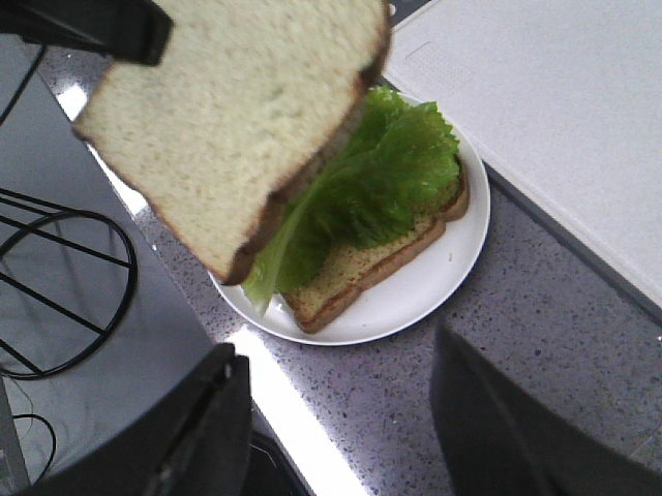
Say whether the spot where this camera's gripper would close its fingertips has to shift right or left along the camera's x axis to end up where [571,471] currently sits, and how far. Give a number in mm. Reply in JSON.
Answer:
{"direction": "right", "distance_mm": 27}

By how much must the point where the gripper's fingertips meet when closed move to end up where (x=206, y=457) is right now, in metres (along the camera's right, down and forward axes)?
(-0.023, 0.005, -0.032)

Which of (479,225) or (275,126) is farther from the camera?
(479,225)

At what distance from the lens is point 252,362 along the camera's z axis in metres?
0.31

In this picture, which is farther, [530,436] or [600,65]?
[600,65]

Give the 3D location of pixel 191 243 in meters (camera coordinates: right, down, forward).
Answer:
(-0.058, 0.003, 0.218)

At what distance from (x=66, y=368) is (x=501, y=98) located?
1.19 metres

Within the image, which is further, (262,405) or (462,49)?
(462,49)

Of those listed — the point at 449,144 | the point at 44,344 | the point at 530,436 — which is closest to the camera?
the point at 530,436

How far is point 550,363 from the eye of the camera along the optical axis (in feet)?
0.91

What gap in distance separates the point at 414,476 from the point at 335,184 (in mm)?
165

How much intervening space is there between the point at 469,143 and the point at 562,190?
0.208 ft

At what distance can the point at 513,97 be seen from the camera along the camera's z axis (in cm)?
35.3

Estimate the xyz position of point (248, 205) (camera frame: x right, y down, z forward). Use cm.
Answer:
(-3.2, -1.3, 20.8)

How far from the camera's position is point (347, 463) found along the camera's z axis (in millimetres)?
273

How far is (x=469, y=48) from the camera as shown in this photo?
0.38 m

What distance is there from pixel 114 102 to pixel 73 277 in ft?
4.08

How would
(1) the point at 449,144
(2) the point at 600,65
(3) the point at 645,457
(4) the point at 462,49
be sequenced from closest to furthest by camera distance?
(3) the point at 645,457 → (1) the point at 449,144 → (2) the point at 600,65 → (4) the point at 462,49

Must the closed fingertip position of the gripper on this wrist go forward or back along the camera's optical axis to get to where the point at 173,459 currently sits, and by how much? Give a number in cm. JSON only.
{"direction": "back", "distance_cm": 4.6}

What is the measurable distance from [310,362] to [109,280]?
1.14 m

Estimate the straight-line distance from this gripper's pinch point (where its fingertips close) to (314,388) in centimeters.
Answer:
18.5

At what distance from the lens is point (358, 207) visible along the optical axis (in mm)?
300

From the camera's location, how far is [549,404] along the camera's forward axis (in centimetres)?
26.9

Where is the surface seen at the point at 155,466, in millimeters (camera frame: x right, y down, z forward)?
(-23, 31, 68)

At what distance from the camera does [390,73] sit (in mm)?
381

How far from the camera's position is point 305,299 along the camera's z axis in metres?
0.29

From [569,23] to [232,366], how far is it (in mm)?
380
